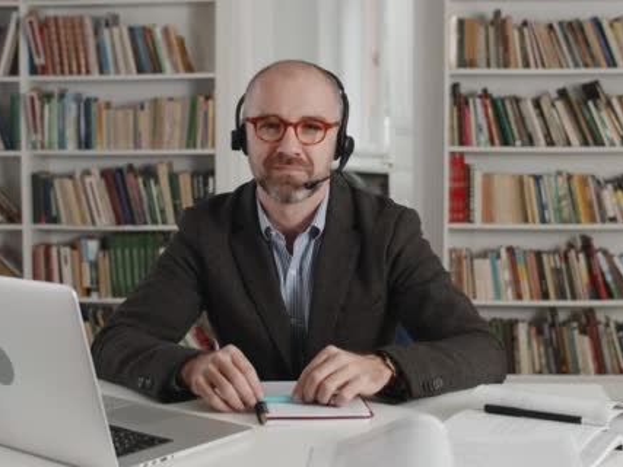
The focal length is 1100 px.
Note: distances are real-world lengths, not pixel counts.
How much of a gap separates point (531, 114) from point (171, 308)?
2944 millimetres

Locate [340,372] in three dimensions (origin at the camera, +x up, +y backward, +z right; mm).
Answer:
(-212, -1672, 44)

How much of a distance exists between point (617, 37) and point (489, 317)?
135cm

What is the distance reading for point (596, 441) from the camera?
1.51 meters

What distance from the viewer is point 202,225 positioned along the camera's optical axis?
2.26 metres

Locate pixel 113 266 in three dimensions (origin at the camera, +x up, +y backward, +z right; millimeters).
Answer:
(-149, -4965, -898)

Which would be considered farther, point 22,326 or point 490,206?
point 490,206

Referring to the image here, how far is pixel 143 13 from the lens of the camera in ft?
16.5

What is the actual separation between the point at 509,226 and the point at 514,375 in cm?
66

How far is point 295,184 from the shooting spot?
2144 millimetres

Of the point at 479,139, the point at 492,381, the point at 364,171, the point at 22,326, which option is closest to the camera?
the point at 22,326

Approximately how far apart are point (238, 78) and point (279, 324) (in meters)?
2.99

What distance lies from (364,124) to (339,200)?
4116mm

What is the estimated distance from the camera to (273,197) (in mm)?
2187

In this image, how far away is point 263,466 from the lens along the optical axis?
1424 mm

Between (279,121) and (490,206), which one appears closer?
(279,121)

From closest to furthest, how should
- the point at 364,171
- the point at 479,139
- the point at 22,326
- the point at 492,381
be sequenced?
the point at 22,326 → the point at 492,381 → the point at 479,139 → the point at 364,171

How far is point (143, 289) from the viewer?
2208 mm

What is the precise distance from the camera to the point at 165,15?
5037 millimetres

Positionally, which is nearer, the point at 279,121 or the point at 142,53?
the point at 279,121

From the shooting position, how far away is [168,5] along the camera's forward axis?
5014 mm

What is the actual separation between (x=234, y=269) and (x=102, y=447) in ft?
2.89

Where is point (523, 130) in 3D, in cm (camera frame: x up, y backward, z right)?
(45, -478, 92)
